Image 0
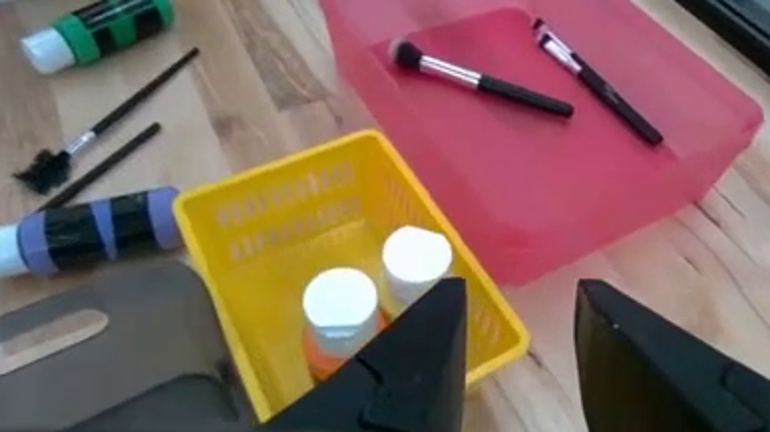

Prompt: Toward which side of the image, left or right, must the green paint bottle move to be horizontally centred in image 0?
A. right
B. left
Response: A

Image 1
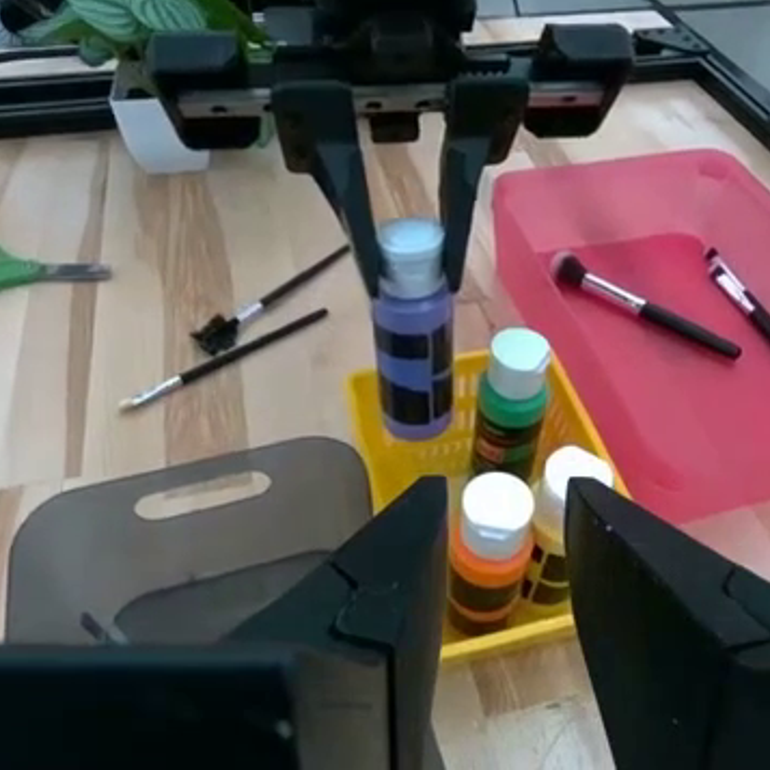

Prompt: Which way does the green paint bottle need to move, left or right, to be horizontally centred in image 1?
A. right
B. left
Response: B

